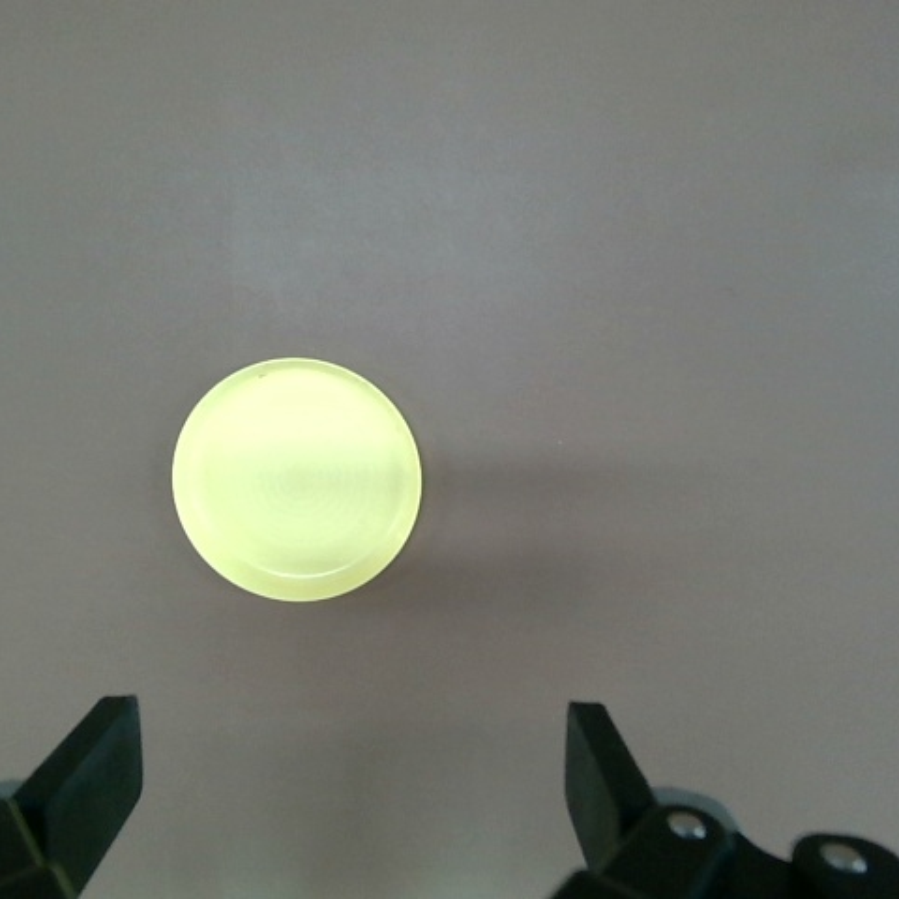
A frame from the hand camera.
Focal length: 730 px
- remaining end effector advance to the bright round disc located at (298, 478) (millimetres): 394
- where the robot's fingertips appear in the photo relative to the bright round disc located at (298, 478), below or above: below
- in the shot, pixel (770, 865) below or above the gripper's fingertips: below
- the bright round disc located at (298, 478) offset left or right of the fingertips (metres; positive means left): 0.069
